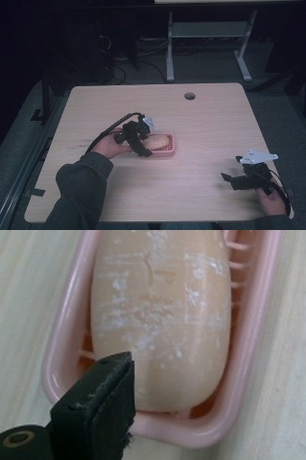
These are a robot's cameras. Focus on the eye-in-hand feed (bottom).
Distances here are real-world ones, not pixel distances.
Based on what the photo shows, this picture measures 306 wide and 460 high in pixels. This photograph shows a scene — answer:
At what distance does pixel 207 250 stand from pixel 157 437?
0.078m

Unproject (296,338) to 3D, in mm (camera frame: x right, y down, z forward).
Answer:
(75, -3, 150)

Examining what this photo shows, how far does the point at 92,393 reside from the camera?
0.073 metres

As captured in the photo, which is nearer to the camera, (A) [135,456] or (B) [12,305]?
(A) [135,456]

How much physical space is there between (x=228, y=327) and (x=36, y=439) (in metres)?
0.081

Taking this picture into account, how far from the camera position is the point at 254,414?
0.149 metres

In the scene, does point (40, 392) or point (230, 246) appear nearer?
point (230, 246)

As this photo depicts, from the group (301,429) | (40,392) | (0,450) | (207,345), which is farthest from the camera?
(40,392)

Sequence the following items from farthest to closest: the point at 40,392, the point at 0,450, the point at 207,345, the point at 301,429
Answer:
the point at 40,392
the point at 301,429
the point at 207,345
the point at 0,450

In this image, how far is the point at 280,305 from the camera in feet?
0.505

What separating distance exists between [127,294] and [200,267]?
0.098 ft

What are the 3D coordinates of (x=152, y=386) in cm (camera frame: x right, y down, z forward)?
(0.0, 1.6, 11.9)

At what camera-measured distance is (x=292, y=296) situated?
15.4 cm

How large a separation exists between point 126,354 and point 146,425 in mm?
45

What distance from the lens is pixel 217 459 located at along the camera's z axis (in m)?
0.149

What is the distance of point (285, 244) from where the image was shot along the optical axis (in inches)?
6.21

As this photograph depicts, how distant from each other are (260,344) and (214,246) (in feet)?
0.192

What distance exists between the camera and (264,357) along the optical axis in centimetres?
15.2

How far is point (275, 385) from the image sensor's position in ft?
0.489

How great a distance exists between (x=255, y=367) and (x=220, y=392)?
3.7 cm

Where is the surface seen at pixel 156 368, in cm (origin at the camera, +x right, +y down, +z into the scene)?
(0.2, 0.9, 11.8)

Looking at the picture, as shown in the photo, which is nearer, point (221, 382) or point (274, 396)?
point (221, 382)

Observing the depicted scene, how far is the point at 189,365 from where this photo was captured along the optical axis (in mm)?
116
